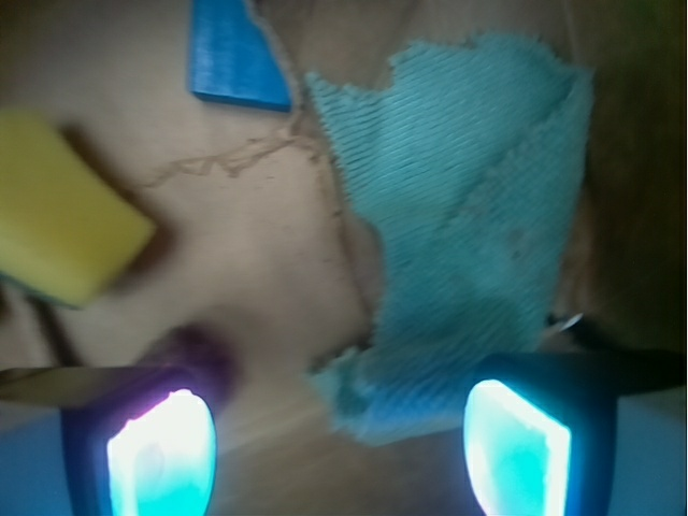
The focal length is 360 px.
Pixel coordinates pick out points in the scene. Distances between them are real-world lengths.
- spatial distance pixel (403, 453) to pixel (278, 297): 7.6 cm.
- pixel (504, 251) depth: 10.2 cm.
- dist pixel (344, 48) to pixel (504, 251): 7.4 cm.
- pixel (344, 48) depth from viewpoint: 9.9 cm.
- depth of pixel (403, 453): 13.2 cm.
